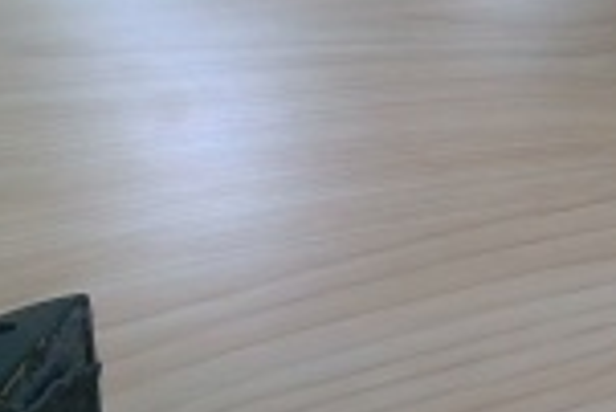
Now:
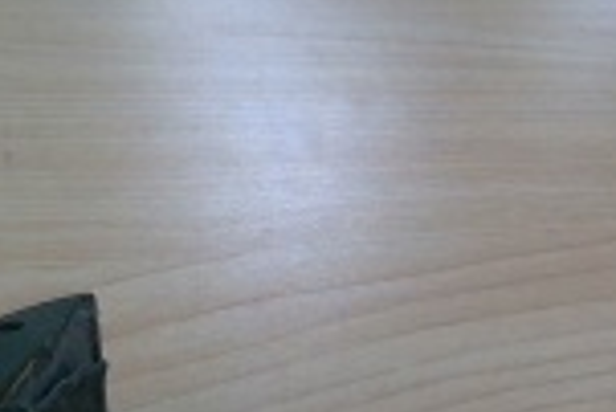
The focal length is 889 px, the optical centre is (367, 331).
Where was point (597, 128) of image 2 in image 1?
[418, 120]
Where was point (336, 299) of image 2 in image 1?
[137, 330]
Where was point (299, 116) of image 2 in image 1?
[108, 137]
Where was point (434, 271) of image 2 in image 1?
[240, 289]
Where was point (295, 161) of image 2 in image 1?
[101, 186]
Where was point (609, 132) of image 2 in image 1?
[431, 123]
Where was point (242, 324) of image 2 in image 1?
hidden
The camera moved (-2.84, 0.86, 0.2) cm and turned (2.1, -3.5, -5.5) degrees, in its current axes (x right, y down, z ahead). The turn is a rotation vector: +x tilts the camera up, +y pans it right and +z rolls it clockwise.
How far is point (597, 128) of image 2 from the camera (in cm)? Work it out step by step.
Match in image 1: (418, 120)
Lens distortion: small
Corrected for the turn = (418, 120) rotated by (-2.1, 3.5, 5.5) degrees = (490, 161)
Disparity in x = 490 - 597 = -107 px
Pixels from centre = 490 - 367 = 123 px
Depth = (focal length * move right - pixels from centre * move ahead) / disparity = (889 * (-2.84) - 123 * 0.2) / (-107) = (-2524.76 - 24.6) / (-107) = -2549.36 / (-107) = 23.8 cm
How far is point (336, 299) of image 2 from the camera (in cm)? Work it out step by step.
Match in image 1: (137, 330)
Lens distortion: small
Corrected for the turn = (137, 330) rotated by (-2.1, 3.5, 5.5) degrees = (194, 343)
Disparity in x = 194 - 336 = -142 px
Pixels from centre = 194 - 367 = -173 px
Depth = (focal length * move right - pixels from centre * move ahead) / disparity = (889 * (-2.84) - (-173) * 0.2) / (-142) = (-2524.76 - (-34.6)) / (-142) = -2490.16 / (-142) = 17.5 cm
